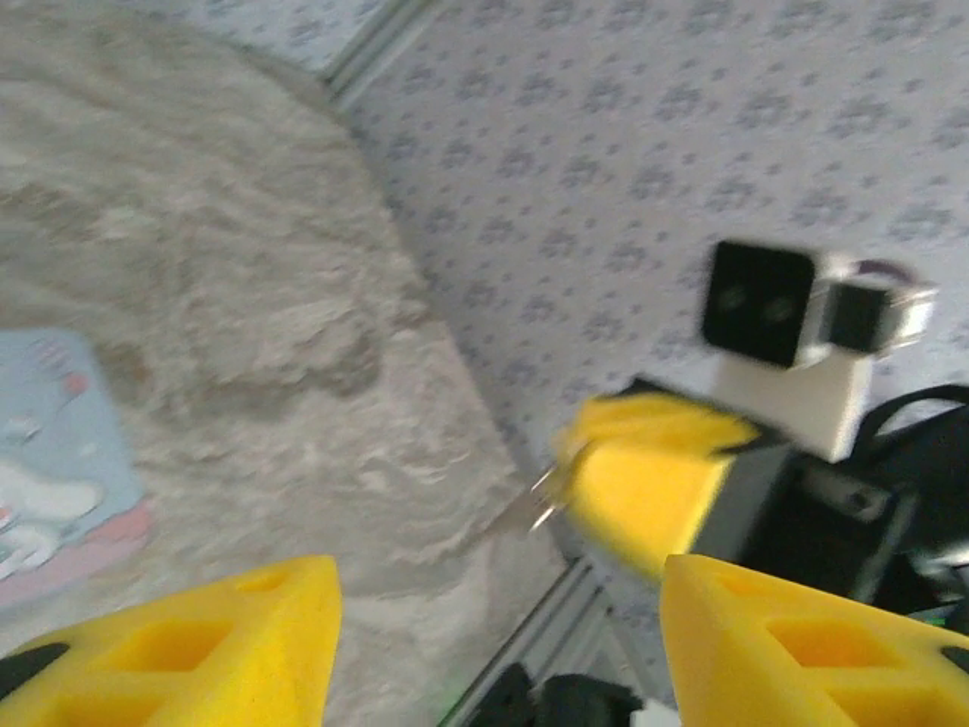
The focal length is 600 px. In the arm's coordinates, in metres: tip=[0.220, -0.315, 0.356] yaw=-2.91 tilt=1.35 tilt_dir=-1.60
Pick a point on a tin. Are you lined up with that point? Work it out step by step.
Tin: pixel (53, 439)
Spot straight below the gripper: below the image
Error right in the image ≈ -0.038 m
Error up in the image ≈ 0.136 m
Image right, in the arm's axes = (cos(yaw), sin(yaw)) = (cos(-2.91), sin(-2.91)) = (-0.973, -0.230)
Image up, in the arm's axes = (-sin(yaw), cos(yaw)) = (0.230, -0.973)
Move = error right * image right + error up * image up = -0.038 * (-0.973, -0.230) + 0.136 * (0.230, -0.973) = (0.068, -0.124) m
New position = tip + move = (0.220, -0.315) + (0.068, -0.124) = (0.288, -0.439) m
Length of the move = sqrt(0.068^2 + (-0.124)^2) = 0.141 m
Lined up (within 0.02 m)? 0.141 >= 0.02, so no
